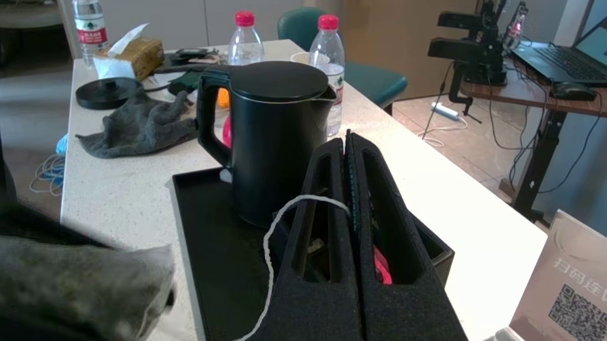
The distance between the lens and the spot at (574, 195) is 1.5 m.
Along the camera's viewing axis, the spot at (281, 4) is 2.2 m out.
The range from the camera to the spot at (431, 91) is 2.9 m.
Relative to the camera, the spot at (305, 20) sits at a depth of 1.6 m.
